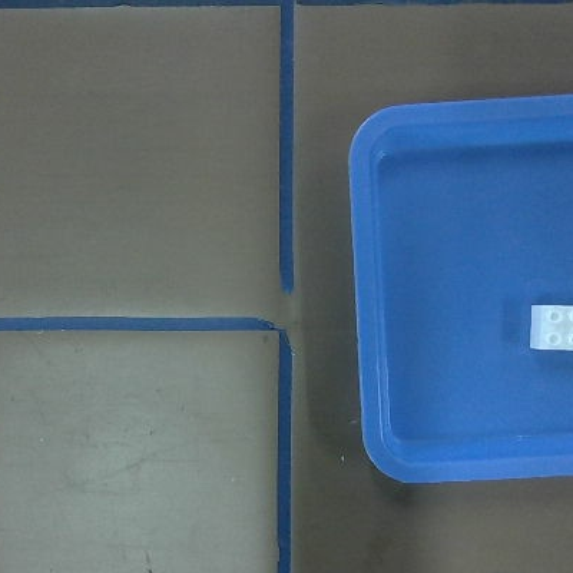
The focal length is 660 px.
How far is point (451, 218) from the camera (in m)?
0.492
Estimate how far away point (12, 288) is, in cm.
50.6
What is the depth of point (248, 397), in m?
0.505
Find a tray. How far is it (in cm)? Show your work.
Position in the image: (461, 214)
Edge pixels: (518, 98), (536, 477)
Apparent size = √((536 - 518)² + (477 - 98)²) = 379 px
True size ≈ 26.5 cm
Distance from the camera = focal length × true size / apparent size = 660 × 26.5 / 379 = 46.1 cm
